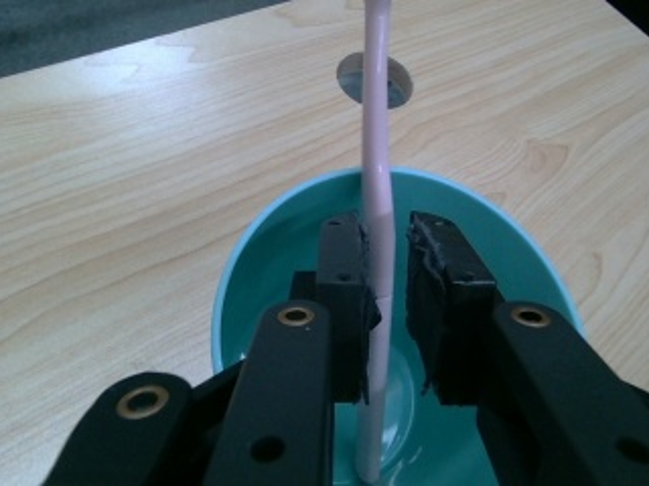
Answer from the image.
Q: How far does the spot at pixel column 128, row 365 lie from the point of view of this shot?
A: 0.177m from the camera.
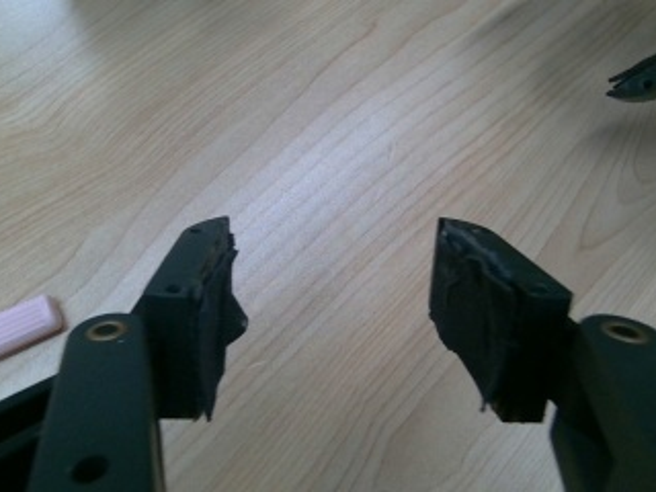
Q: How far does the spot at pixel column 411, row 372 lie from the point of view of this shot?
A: 0.151m from the camera.
